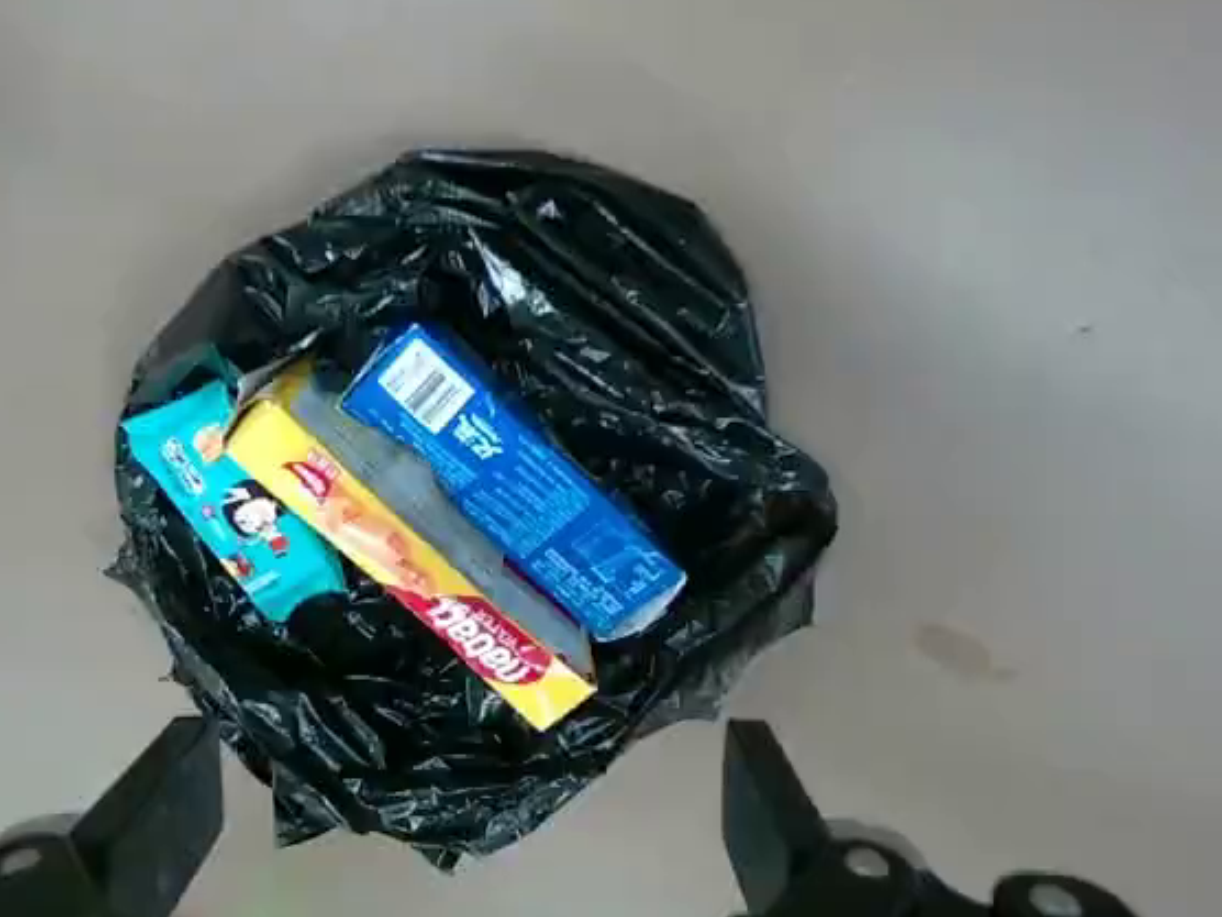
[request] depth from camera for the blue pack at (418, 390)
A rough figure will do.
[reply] Approx. 37cm.
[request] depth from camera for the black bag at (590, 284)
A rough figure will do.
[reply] Approx. 37cm.
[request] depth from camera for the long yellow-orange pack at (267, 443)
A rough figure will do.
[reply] Approx. 34cm.
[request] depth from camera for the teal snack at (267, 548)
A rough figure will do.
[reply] Approx. 44cm.
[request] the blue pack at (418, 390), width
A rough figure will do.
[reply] Approx. 5cm.
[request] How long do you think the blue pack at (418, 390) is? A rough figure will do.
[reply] Approx. 18cm.
